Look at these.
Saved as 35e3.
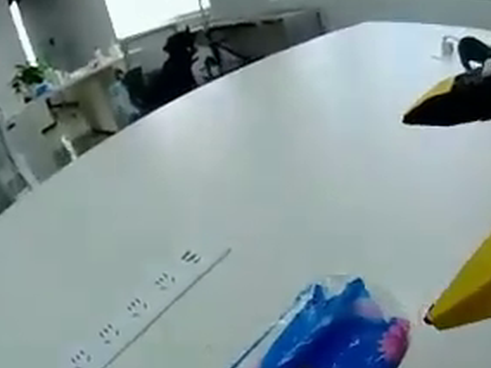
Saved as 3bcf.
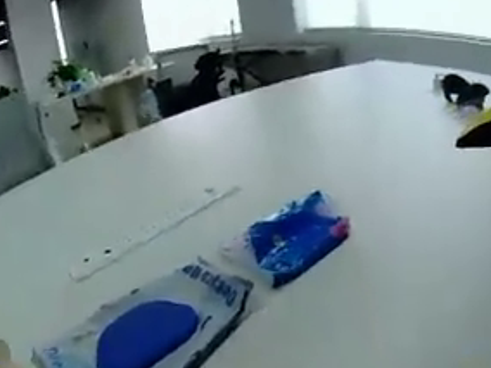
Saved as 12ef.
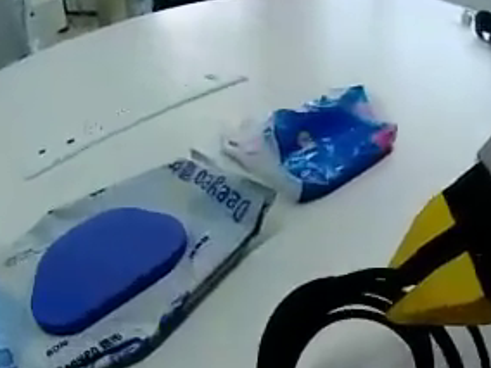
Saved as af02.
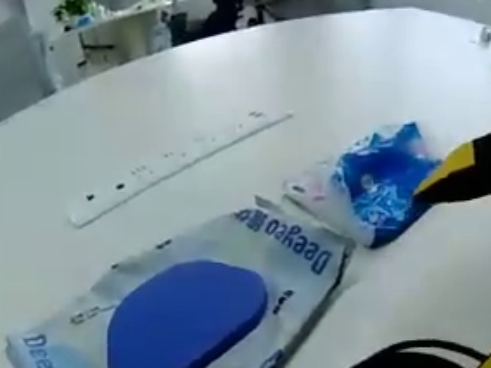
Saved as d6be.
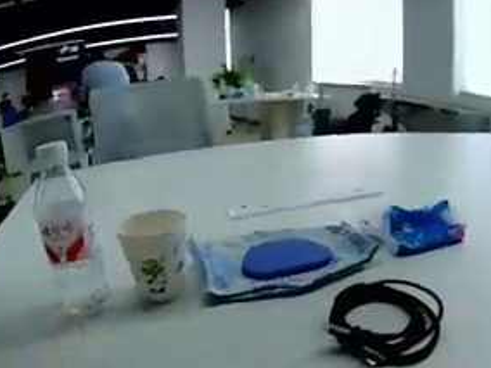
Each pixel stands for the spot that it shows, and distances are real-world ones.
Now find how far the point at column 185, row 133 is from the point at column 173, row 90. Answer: Roughly 18 centimeters.
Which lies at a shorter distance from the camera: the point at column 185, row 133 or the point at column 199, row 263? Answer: The point at column 199, row 263.
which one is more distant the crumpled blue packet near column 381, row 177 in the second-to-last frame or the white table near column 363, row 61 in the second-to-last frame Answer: The white table.
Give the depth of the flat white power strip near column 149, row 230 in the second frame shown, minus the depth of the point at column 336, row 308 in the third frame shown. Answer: 37 centimeters.
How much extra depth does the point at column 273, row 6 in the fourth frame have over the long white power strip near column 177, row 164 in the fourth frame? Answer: Roughly 218 centimeters.
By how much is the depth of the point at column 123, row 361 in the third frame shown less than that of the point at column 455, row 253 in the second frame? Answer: 20 centimeters.
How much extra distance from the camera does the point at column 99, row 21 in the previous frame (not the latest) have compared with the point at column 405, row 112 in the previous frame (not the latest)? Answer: Roughly 235 centimeters.
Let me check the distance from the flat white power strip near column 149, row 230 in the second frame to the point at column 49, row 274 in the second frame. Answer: Roughly 16 centimeters.
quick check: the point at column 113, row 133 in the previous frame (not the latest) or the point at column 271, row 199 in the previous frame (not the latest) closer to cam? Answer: The point at column 271, row 199 in the previous frame (not the latest).
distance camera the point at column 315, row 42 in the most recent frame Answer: Roughly 450 centimeters.
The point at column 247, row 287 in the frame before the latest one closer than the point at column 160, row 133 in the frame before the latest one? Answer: Yes.
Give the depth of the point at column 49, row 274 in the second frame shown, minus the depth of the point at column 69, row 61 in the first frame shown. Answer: -448 centimeters.
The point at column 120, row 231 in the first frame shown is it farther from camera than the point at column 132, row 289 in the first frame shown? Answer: Yes.
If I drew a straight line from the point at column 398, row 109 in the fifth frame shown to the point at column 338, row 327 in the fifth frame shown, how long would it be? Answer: Roughly 298 centimeters.
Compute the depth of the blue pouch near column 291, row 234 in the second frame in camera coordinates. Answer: Roughly 43 centimeters.
